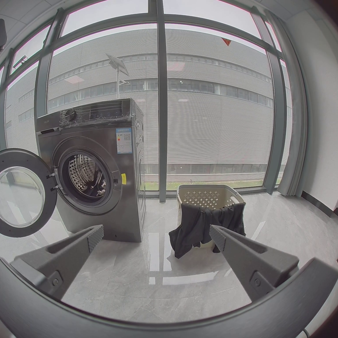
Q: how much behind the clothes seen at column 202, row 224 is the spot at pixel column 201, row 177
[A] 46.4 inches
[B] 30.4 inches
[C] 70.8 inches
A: [B]
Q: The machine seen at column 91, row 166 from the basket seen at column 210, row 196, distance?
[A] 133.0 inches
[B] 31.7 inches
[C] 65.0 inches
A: [B]
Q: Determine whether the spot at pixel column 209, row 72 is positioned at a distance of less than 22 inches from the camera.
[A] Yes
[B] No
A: [B]
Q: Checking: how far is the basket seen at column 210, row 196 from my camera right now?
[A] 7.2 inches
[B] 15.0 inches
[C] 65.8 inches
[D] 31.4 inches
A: [D]
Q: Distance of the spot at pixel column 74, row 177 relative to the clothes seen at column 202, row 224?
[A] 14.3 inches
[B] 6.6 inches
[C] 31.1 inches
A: [C]
